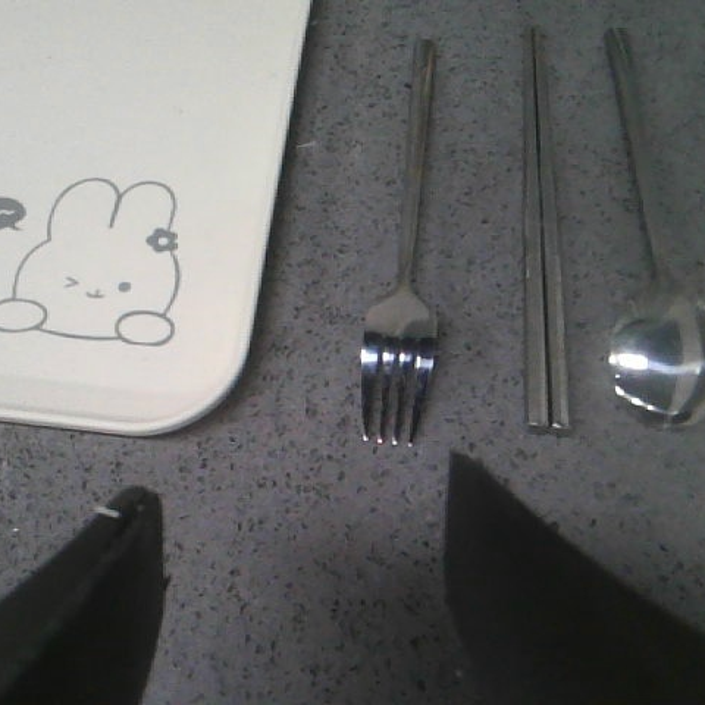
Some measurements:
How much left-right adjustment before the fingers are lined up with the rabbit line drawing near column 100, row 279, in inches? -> Should be 3.0 inches left.
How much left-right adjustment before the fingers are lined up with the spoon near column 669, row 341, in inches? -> Should be 4.8 inches right.
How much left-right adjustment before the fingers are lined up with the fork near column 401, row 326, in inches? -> Should be 1.3 inches right.
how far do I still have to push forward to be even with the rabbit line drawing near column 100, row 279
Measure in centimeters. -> 15.7 centimeters ahead.
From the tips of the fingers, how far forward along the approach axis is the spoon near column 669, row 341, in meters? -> 0.130 meters forward.
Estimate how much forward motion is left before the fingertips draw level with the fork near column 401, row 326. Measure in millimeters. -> Looks like 134 millimeters.
